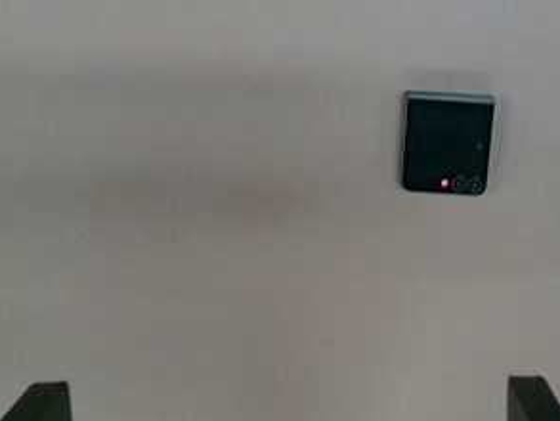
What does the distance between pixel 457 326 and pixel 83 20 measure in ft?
1.363

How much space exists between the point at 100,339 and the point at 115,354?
0.020 meters

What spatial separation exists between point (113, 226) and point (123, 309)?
78 mm

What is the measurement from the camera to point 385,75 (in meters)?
0.596

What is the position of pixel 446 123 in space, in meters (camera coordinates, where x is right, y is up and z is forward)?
(0.135, 0.070, 0.588)

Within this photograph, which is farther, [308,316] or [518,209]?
[308,316]

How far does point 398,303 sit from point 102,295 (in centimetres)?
26.7

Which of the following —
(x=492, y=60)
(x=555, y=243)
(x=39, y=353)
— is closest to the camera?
(x=492, y=60)

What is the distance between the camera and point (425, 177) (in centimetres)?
60.5

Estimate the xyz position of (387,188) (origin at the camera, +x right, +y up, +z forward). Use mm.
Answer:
(91, 19, 627)

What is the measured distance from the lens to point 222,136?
632 mm

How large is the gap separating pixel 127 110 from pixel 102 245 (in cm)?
12.7

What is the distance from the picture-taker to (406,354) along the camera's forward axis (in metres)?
0.673

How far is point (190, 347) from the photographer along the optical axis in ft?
2.296

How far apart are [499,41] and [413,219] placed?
6.53 inches

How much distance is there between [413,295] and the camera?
25.74 inches

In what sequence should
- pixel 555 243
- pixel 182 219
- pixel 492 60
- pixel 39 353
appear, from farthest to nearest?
1. pixel 39 353
2. pixel 182 219
3. pixel 555 243
4. pixel 492 60

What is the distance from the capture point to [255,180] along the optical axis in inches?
25.22

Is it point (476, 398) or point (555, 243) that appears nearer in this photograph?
point (555, 243)

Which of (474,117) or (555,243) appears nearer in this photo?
(474,117)

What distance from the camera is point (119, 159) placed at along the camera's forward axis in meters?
0.652

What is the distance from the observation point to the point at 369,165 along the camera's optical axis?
622 mm

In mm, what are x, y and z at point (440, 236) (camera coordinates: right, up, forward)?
(138, -22, 633)
